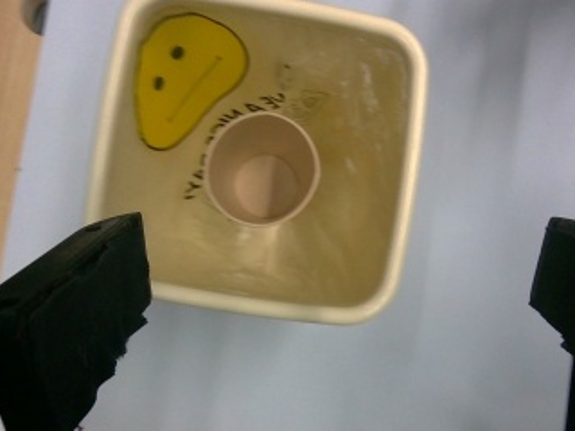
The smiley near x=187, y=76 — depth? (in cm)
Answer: 23.6 centimetres or so.
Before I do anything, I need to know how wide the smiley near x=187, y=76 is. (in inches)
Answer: Roughly 2.7 inches.
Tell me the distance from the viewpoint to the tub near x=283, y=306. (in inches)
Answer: Roughly 7.4 inches.
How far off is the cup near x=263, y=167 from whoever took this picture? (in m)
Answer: Around 0.318 metres.
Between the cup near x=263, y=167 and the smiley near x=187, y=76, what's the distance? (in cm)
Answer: The distance is about 10.2 centimetres.
